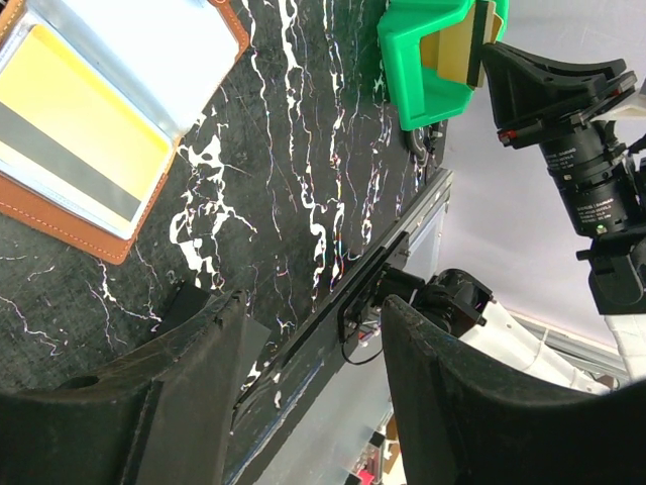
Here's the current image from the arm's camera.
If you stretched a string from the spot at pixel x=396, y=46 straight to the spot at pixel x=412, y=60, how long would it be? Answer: 2.5 centimeters.
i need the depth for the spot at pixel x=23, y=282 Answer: 20.5 centimeters.
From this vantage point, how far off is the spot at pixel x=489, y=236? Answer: 84.0 centimeters.
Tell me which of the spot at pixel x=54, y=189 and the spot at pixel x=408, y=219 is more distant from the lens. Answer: The spot at pixel x=408, y=219.
